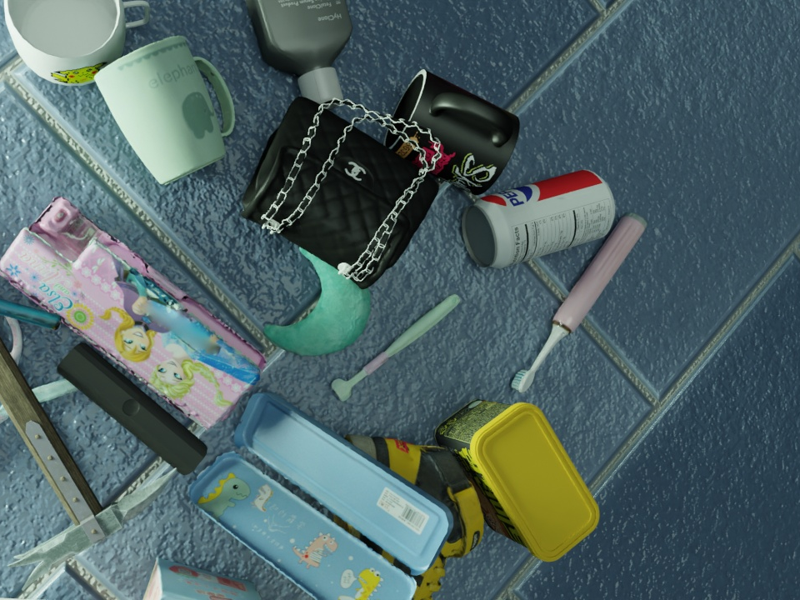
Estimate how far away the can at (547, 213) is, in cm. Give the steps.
Edge pixels: (463, 240), (613, 197)
True size ≈ 15.1 cm
Apparent size = √((613 − 463)² + (240 − 197)²) = 156 px
Focal length ≈ 760 px
Depth = focal length × true size ÷ apparent size = 760 × 15.1 ÷ 156 = 73.6 cm
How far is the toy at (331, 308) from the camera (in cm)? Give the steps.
Edge pixels: (336, 267), (296, 354)
True size ≈ 8.8 cm
Apparent size = √((336 − 296)² + (354 − 267)²) = 96 px
Depth = focal length × true size ÷ apparent size = 760 × 8.8 ÷ 96 = 69.7 cm
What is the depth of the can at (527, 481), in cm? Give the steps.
Edge pixels: (473, 401), (567, 552)
True size ≈ 16.4 cm
Apparent size = √((567 − 473)² + (552 − 401)²) = 178 px
Depth = focal length × true size ÷ apparent size = 760 × 16.4 ÷ 178 = 70.0 cm
